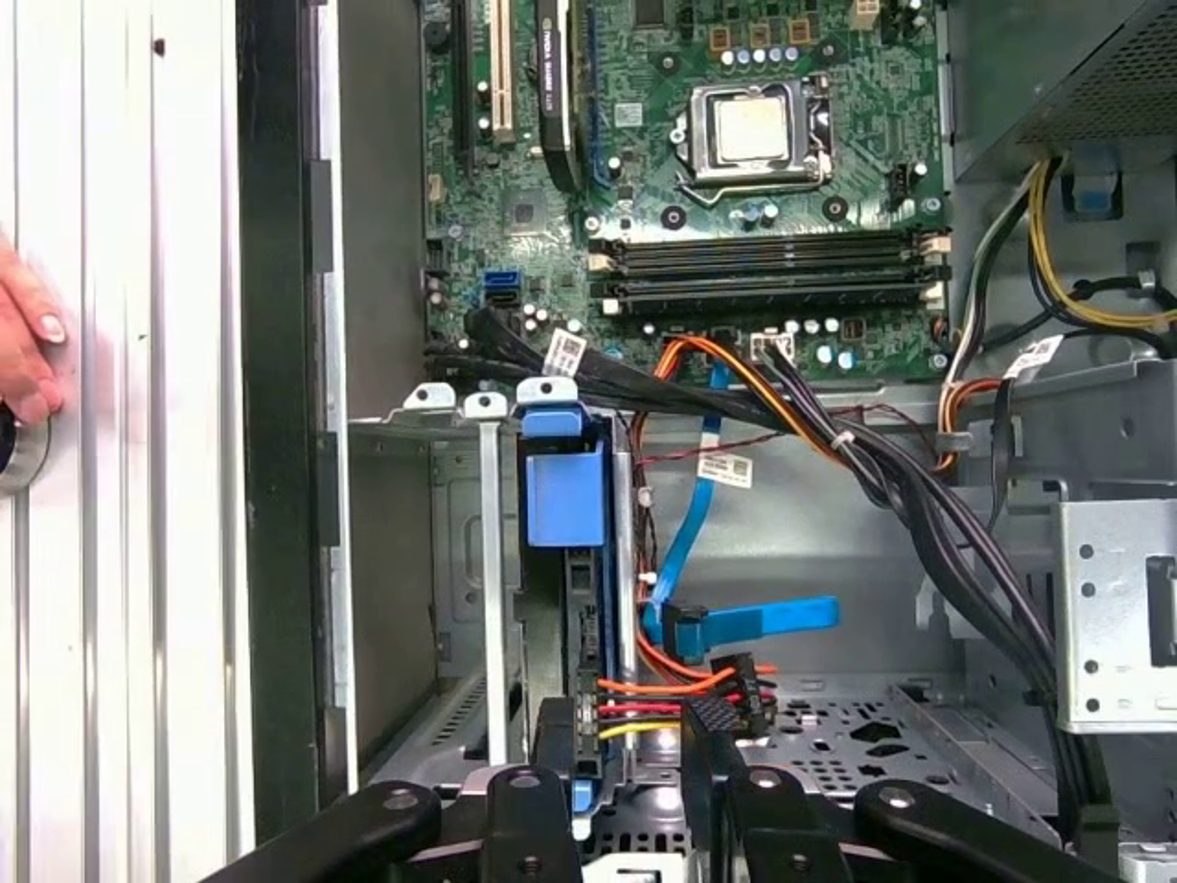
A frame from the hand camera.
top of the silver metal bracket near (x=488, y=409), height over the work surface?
Roughly 16.2 cm

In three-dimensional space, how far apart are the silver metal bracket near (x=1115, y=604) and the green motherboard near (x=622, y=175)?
Roughly 26.8 cm

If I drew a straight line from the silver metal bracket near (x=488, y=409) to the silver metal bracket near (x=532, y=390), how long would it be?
Roughly 1.4 cm

